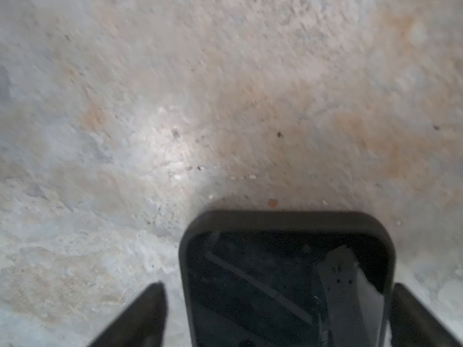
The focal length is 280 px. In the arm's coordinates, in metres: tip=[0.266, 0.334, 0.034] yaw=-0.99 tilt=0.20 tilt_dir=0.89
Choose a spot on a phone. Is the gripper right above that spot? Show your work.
Phone: pixel (288, 277)
Where the gripper would land: (267, 285)
Error right in the image ≈ 0.008 m
Error up in the image ≈ 0.003 m
Image right, in the arm's axes = (cos(yaw), sin(yaw)) = (cos(-0.99), sin(-0.99)) = (0.549, -0.836)
Image up, in the arm's axes = (-sin(yaw), cos(yaw)) = (0.836, 0.549)
Move = error right × image right + error up × image up = 0.008 × (0.549, -0.836) + 0.003 × (0.836, 0.549) = (0.007, -0.005) m
Target = tip + move = (0.266, 0.334) + (0.007, -0.005) = (0.273, 0.329) m
Length of the move = √(0.007² + (-0.005)²) = 0.009 m
Lined up (within 0.02 m)? 0.009 < 0.02, so yes
